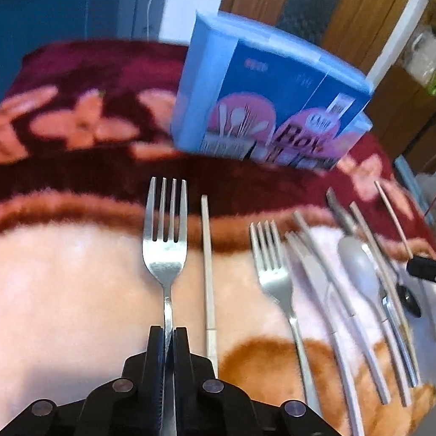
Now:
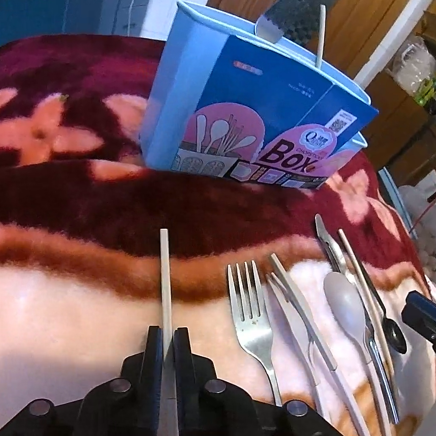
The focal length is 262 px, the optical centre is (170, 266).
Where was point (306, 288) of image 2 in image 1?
[322, 248]
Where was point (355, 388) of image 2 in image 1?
[373, 343]
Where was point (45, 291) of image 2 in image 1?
[99, 242]
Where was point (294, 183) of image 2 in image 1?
[307, 164]
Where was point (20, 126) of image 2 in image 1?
[64, 118]
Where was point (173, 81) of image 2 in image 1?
[198, 77]
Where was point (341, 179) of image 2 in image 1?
[354, 164]
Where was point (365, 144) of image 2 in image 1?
[369, 127]
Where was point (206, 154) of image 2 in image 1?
[228, 138]
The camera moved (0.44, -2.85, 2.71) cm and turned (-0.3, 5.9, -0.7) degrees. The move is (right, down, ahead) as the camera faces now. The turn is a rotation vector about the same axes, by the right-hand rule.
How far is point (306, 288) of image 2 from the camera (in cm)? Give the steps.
Match in image 1: (322, 248)
Lens distortion: too large to triangulate
Depth by eye ~ 16.5 cm
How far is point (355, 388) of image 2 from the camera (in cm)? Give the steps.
Match in image 1: (373, 343)
Lens distortion: too large to triangulate
Depth by eye ~ 14.3 cm
